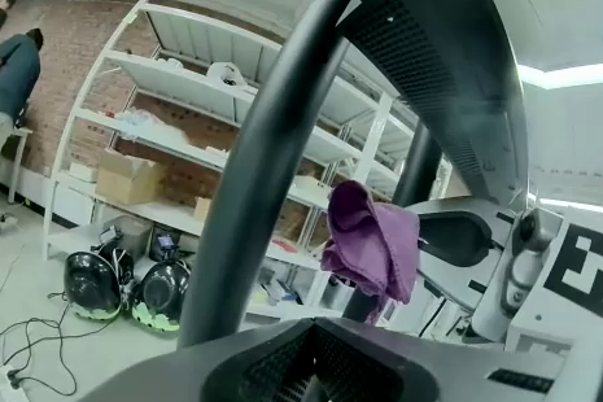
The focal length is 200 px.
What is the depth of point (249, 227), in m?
0.125
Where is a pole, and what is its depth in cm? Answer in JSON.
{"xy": [269, 144], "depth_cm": 12.1}
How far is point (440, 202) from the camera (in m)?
0.159
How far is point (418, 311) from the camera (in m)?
2.019
